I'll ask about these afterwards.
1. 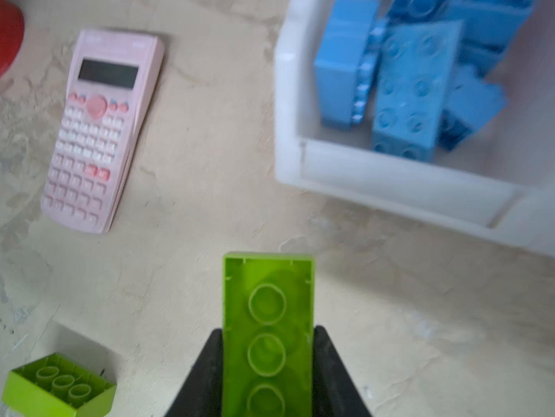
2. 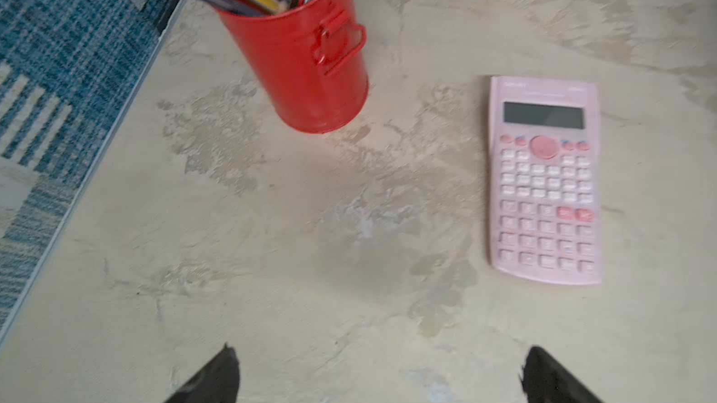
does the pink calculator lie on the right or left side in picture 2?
Right.
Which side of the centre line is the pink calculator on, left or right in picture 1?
Left.
